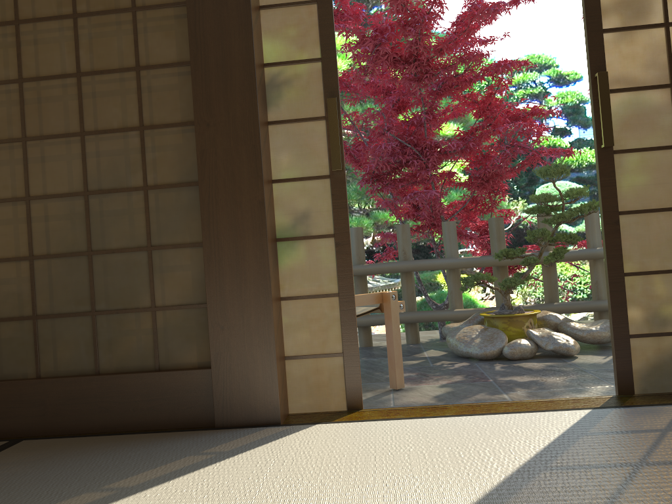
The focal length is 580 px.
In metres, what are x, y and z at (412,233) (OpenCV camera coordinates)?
(0.76, -0.19, 5.78)

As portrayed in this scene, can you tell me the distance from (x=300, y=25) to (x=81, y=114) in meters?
0.99

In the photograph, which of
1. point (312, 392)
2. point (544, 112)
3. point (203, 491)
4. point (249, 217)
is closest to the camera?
point (203, 491)

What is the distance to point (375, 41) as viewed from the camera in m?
4.67

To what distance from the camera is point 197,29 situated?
7.57ft

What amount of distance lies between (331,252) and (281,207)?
0.95 feet

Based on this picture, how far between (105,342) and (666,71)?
2546mm

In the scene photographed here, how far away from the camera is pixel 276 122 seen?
8.12 ft

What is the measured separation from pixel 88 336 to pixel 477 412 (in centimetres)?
160

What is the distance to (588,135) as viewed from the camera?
828 cm

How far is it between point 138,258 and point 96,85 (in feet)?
2.44

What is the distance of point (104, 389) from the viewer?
7.72ft

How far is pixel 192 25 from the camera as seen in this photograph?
231 cm

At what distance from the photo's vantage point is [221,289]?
7.47 ft

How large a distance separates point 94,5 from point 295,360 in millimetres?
1713

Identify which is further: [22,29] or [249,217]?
[22,29]

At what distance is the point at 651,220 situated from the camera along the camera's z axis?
2.36 meters

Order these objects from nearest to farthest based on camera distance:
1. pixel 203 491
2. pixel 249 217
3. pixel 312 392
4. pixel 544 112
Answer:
1. pixel 203 491
2. pixel 249 217
3. pixel 312 392
4. pixel 544 112

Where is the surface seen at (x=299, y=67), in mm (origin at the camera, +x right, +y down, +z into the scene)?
(-155, -787, 2479)

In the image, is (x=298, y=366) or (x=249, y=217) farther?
(x=298, y=366)

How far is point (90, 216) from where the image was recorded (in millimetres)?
2422

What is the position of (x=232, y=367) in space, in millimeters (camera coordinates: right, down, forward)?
(-403, 449, 2267)

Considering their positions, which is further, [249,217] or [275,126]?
[275,126]
